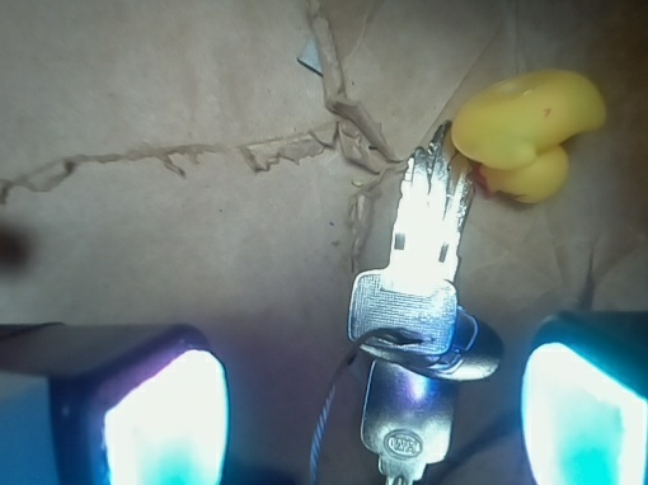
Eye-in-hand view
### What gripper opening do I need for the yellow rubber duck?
25 mm

